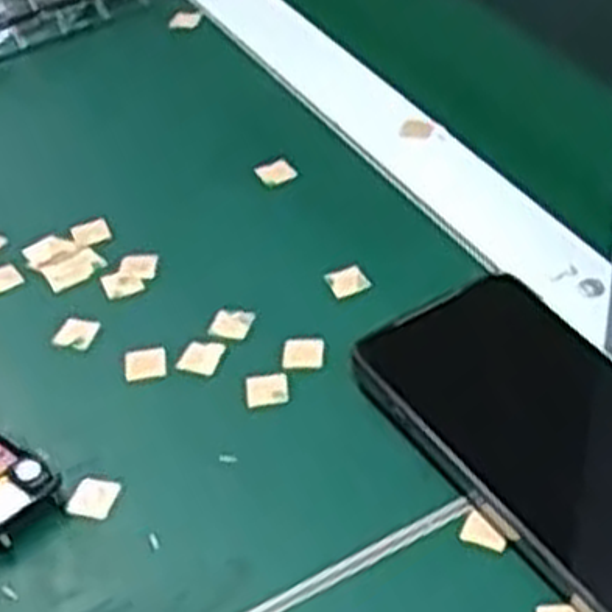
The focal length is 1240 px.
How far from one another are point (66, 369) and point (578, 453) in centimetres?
20.5

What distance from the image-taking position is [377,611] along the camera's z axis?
395 millimetres

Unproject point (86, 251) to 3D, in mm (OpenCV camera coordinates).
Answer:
(-95, -24, 548)

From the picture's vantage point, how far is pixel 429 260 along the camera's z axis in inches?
19.63

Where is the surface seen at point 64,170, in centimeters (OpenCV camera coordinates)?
(-11.0, -6.2, 58.2)

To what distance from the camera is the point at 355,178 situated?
548 mm

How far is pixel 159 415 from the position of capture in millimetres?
473

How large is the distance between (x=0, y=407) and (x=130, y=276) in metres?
0.081

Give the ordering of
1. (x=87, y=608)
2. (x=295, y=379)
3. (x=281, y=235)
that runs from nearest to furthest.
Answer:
(x=87, y=608)
(x=295, y=379)
(x=281, y=235)

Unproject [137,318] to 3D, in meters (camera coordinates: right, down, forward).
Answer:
(-0.068, 0.005, 0.512)

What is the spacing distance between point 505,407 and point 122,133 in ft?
0.785

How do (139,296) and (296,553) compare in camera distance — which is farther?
(139,296)

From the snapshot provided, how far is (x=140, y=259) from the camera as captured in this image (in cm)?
54.0

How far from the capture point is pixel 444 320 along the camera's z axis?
476 mm

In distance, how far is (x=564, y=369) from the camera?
0.471 meters

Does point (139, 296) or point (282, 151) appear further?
point (282, 151)

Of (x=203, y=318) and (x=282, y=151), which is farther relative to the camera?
(x=282, y=151)

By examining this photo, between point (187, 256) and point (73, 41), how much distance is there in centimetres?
21.1

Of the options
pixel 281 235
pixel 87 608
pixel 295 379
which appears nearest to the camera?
pixel 87 608

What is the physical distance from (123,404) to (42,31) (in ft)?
0.959

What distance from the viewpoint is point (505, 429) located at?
18.43 inches

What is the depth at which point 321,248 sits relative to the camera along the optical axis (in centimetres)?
53.4

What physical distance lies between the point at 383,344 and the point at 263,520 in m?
0.084
